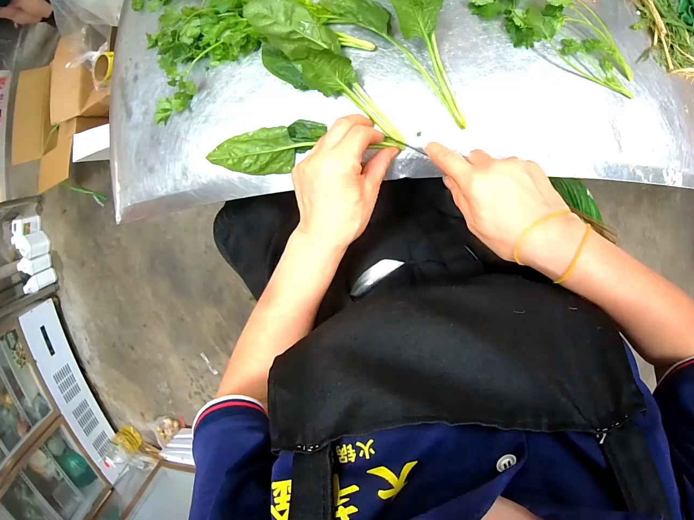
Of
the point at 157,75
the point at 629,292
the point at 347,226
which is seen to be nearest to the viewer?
the point at 629,292

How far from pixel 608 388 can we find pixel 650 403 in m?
0.036

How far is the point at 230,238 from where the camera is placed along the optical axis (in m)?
0.563

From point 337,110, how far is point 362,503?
1.087ft

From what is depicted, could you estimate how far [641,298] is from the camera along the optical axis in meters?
0.181

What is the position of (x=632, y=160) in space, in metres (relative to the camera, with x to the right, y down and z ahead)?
(0.330, -0.127, 0.271)

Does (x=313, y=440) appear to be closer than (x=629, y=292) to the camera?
Yes

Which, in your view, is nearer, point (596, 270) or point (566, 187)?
point (596, 270)

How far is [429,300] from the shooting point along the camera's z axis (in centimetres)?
22.3

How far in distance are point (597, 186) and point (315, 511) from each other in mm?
1220

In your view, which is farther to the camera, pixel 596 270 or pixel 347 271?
pixel 347 271

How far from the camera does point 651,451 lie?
0.095m

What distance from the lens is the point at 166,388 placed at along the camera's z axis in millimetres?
1451

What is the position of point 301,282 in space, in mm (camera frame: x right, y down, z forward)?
(-41, 20, 293)

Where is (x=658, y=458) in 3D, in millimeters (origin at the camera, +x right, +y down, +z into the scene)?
(160, 105, 90)

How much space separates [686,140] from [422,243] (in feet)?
1.323

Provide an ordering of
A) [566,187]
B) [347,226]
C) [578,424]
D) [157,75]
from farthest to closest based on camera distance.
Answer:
1. [566,187]
2. [157,75]
3. [347,226]
4. [578,424]

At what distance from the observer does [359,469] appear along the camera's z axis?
0.148 m

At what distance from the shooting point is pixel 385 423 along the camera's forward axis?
14.9cm

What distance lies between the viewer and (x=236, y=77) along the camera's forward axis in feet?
1.092

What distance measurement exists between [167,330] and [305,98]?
4.621 ft

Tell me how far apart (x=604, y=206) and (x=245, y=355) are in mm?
1185

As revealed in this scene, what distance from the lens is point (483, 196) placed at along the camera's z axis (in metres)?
0.233
